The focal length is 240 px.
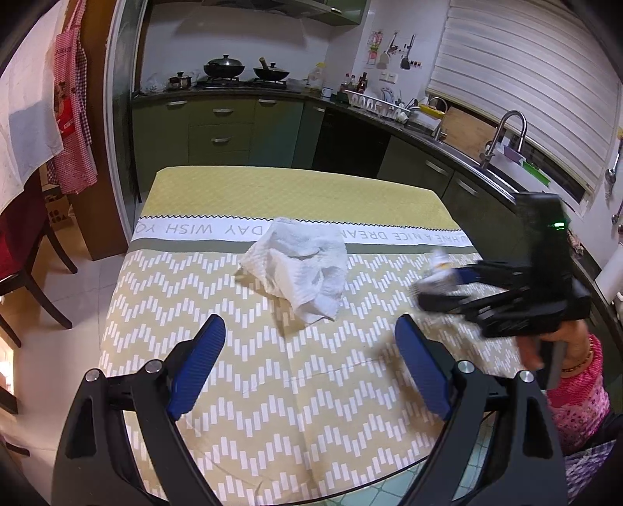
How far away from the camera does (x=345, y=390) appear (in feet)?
0.61

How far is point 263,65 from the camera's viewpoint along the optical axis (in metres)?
1.29

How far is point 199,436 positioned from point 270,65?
2180mm

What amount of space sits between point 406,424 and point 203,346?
0.629ft

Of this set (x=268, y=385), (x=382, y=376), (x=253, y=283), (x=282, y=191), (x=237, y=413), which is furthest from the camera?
(x=282, y=191)

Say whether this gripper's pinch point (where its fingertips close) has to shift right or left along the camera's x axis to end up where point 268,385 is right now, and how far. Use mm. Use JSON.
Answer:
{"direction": "left", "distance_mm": 35}

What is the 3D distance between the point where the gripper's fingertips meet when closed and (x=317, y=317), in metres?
0.11

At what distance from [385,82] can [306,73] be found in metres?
0.82

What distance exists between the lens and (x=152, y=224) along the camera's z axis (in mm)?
287

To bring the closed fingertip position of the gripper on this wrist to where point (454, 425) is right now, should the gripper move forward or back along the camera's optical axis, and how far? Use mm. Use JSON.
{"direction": "back", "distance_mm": 86}

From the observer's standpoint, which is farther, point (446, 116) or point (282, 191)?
point (446, 116)

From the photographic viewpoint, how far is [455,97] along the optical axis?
1159 millimetres

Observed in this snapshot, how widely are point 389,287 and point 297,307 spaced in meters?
0.14

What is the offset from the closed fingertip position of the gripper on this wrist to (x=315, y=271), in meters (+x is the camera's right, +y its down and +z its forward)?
(0.006, -0.019, 0.104)

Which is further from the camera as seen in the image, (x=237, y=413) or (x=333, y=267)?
(x=333, y=267)

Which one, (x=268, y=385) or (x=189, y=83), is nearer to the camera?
(x=268, y=385)

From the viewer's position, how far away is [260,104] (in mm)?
1424

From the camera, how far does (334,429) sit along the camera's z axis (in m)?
0.16

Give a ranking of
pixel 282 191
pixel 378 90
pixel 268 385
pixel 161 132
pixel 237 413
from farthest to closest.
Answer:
pixel 378 90 → pixel 161 132 → pixel 282 191 → pixel 268 385 → pixel 237 413

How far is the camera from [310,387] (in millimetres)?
183

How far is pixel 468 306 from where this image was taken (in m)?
0.15

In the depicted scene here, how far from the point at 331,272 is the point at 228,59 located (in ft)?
6.07

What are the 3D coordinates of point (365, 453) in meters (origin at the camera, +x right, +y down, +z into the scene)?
(0.045, 0.163, 0.142)

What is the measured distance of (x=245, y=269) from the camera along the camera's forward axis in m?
0.25

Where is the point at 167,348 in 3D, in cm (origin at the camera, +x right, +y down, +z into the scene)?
(-12.9, 8.5, 17.7)

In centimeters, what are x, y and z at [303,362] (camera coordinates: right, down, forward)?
(-0.6, 9.7, 20.1)

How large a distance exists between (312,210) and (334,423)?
12.17 inches
